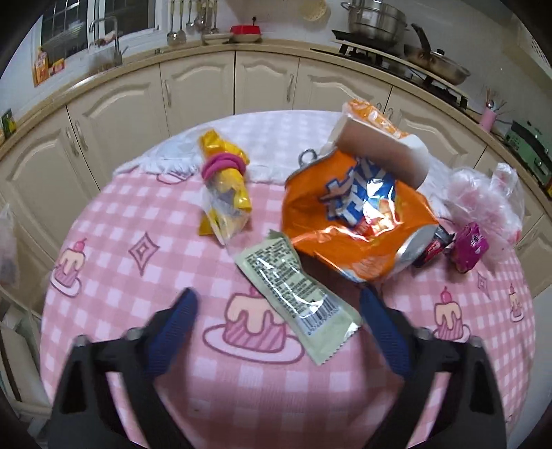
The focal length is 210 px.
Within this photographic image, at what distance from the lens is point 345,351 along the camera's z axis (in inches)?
3.97

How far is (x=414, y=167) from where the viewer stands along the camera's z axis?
0.133m

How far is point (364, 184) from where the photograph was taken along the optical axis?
0.424ft

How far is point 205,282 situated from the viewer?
0.390 ft

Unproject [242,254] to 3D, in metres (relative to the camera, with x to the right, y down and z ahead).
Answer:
(-0.022, 0.014, 0.133)

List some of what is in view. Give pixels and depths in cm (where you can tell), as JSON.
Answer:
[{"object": "pale green wrapper", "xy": [297, 294], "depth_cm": 11.4}, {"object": "pink checked cloth", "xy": [138, 276], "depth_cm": 11.4}, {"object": "paper cone", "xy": [383, 151], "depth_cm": 12.5}, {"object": "clear plastic bag", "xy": [483, 203]}, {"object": "orange chip bag", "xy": [352, 213], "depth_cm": 12.5}, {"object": "pink band", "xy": [224, 163]}]

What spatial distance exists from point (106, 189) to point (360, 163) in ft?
0.755

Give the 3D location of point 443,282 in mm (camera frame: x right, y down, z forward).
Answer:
(136, 42, 132)

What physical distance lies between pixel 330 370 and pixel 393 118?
813 mm

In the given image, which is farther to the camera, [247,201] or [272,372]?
[247,201]

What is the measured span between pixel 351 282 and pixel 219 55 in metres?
1.145

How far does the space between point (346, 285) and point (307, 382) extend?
0.065m

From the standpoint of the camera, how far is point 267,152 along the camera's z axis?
20.7cm

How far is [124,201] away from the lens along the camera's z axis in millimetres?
151

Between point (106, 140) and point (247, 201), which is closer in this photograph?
point (247, 201)

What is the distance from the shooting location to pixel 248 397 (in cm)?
8.2

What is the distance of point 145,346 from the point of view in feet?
0.196

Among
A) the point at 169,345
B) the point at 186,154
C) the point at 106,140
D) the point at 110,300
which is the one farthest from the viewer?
the point at 106,140
